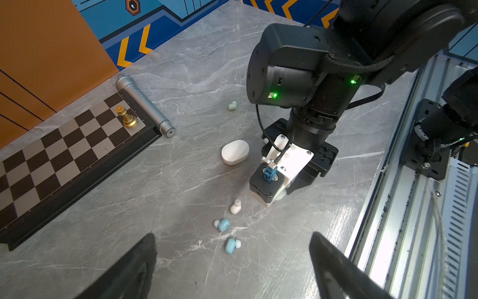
Prompt: At what distance from the camera does the pale green earbud @ <232, 106> appear? Answer in centimetres.
Response: 41.7 centimetres.

Prompt: The white oval plastic case @ <234, 156>: still ahead of the fingertips after they advance 10 centimetres in the direction they face? (yes/no)
Response: Yes.

Prompt: What's the sideways correction so the jaws line up with the white oval plastic case @ <234, 156>? Answer in centimetres.
Response: 0.7 centimetres right.

Prompt: How far do I shift left or right to line up with the pale green earbud @ <232, 106>? Answer in centimetres.
Response: 0.3 centimetres right.

